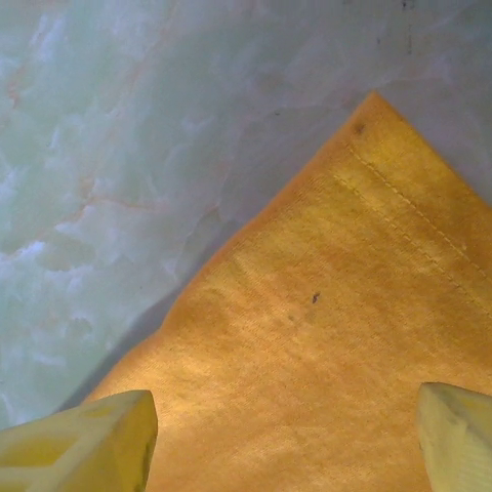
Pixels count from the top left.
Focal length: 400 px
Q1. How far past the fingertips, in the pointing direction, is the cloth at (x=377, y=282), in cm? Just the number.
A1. 3.2

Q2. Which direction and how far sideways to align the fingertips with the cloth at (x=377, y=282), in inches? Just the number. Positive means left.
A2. -1.0

